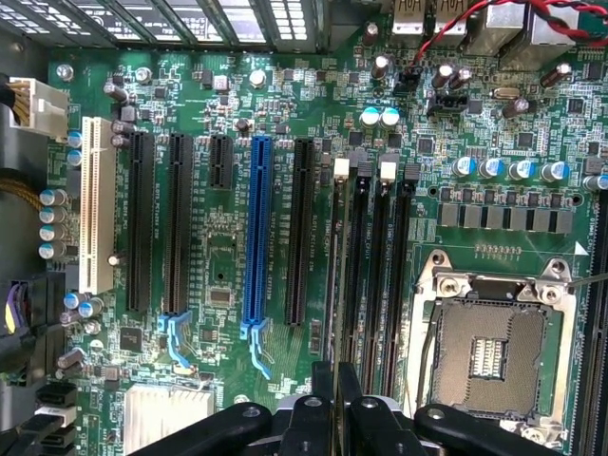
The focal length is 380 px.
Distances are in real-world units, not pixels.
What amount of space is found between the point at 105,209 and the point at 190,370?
0.306 ft

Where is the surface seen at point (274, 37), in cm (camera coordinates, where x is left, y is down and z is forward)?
(1.3, -8.8, 16.8)

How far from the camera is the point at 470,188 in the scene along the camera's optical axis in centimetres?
17.9

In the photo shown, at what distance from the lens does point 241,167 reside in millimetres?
188

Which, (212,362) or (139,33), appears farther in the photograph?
(212,362)

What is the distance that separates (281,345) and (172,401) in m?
0.062

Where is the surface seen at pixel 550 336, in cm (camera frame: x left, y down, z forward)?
(-12.1, 5.1, 18.0)

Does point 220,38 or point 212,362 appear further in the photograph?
point 212,362

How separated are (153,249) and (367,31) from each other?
5.83 inches

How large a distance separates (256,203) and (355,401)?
0.339 feet

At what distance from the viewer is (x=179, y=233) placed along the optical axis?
0.185 meters

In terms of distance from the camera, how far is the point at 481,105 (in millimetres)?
176

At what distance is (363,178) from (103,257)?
133 millimetres

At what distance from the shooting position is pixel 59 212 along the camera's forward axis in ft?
0.633

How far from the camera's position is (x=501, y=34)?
0.501 feet

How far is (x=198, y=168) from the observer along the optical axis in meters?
0.190

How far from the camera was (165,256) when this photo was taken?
190 millimetres

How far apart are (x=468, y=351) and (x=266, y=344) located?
101 mm

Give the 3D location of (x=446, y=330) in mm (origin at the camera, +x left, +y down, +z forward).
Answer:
(-70, 48, 183)

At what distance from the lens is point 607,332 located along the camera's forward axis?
6.92 inches

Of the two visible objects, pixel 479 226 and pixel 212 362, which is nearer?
pixel 479 226
